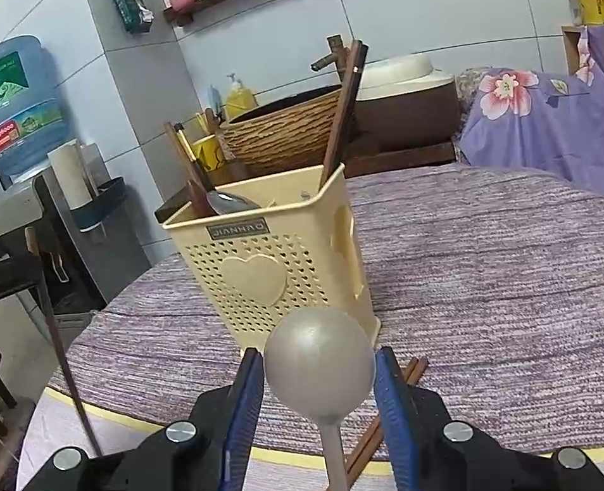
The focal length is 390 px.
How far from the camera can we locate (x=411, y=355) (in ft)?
0.999

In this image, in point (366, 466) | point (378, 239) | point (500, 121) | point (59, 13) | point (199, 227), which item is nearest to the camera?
point (366, 466)

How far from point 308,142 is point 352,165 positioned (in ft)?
0.440

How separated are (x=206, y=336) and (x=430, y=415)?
37.3cm

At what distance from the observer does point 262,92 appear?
1264mm

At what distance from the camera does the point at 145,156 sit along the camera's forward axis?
3.392 ft

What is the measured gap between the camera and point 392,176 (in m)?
0.661

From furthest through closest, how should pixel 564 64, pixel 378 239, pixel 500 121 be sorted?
pixel 564 64 > pixel 500 121 > pixel 378 239

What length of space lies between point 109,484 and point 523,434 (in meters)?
0.241

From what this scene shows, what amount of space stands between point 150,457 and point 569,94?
0.904 m

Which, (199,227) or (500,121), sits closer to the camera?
(199,227)

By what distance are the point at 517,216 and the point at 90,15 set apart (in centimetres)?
113.1

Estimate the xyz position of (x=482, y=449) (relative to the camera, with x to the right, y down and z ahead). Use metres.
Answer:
(0.037, 0.042, 0.066)

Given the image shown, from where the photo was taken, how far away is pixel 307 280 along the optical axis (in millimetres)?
279

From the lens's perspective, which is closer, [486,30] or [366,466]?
[366,466]

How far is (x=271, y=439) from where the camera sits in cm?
27.4

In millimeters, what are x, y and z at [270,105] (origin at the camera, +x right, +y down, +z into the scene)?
(-102, -438, 1164)

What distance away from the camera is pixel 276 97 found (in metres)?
1.265

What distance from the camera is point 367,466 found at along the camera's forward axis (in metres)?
0.228

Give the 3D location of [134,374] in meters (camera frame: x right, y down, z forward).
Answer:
(-0.193, 0.146, 0.399)

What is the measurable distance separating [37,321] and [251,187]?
1148mm

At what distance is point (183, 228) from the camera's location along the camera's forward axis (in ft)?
0.970

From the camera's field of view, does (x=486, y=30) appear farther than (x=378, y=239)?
Yes
